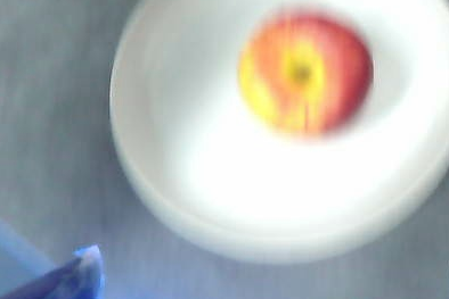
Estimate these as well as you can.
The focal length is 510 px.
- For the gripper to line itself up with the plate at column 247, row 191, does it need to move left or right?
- left
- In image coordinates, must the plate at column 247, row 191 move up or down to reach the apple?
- up
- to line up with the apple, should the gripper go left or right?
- right
